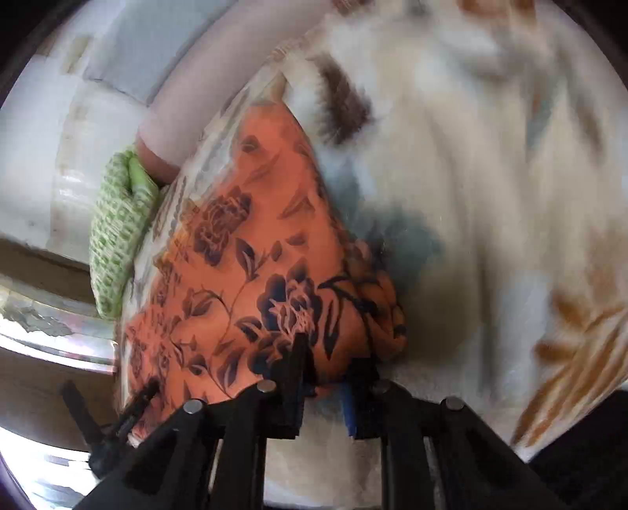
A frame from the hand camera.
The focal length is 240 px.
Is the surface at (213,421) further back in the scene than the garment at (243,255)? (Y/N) N
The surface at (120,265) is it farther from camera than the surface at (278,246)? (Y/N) Y
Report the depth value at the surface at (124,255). 55cm
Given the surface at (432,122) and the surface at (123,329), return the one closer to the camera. The surface at (432,122)
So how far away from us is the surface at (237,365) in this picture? 14cm
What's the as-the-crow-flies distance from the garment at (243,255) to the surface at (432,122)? 16cm
